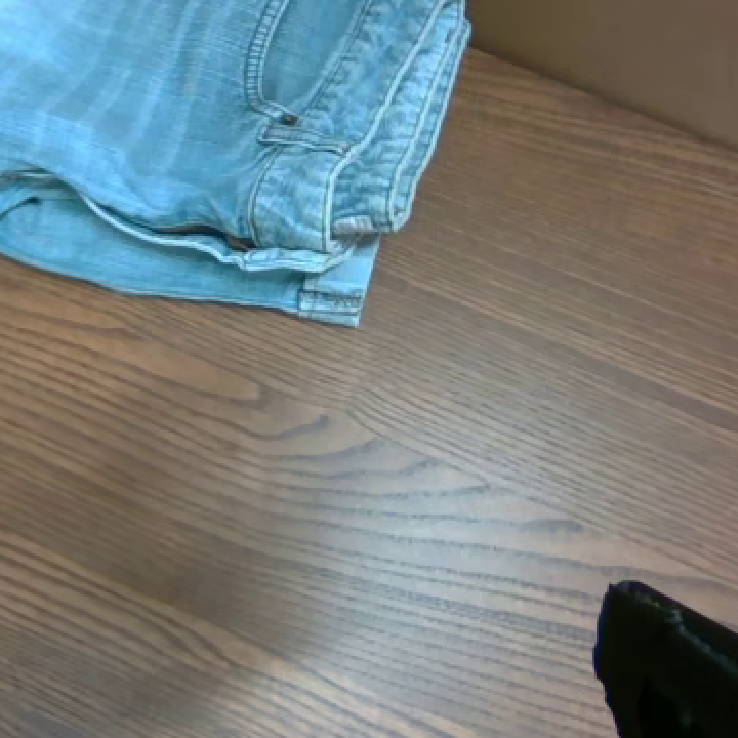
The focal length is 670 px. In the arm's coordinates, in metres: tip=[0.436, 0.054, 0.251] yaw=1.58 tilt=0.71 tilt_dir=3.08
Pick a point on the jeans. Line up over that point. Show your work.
Jeans: at (171, 144)
Where the gripper would land: (251, 558)
Offset right in the picture ≈ -0.045 m
Offset up in the picture ≈ 0.203 m
Picture right, in the arm's axes = (cos(yaw), sin(yaw)) = (cos(1.58), sin(1.58)) = (-0.009, 1.000)
Picture up, in the arm's axes = (-sin(yaw), cos(yaw)) = (-1.000, -0.009)
Move = offset right * picture right + offset up * picture up = -0.045 * (-0.009, 1.000) + 0.203 * (-1.000, -0.009) = (-0.203, -0.047) m
Goal = tip + move = (0.436, 0.054) + (-0.203, -0.047) = (0.233, 0.007) m
Length of the move = sqrt((-0.203)^2 + (-0.047)^2) = 0.208 m
Lined up to begin with (within 0.02 m)? 0.208 >= 0.02, so no
